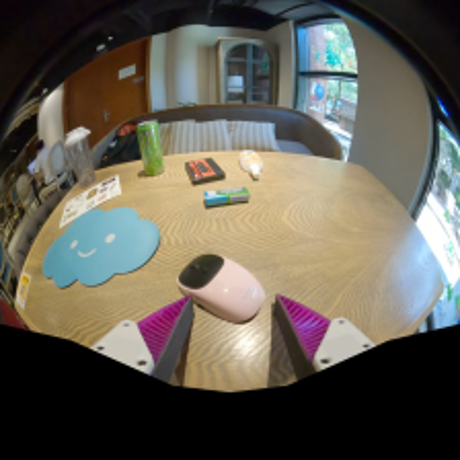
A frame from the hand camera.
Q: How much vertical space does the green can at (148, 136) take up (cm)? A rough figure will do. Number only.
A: 14
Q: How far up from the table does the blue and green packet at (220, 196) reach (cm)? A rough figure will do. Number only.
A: 2
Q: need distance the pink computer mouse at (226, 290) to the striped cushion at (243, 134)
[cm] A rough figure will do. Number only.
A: 119
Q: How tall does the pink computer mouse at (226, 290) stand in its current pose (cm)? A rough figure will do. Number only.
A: 3
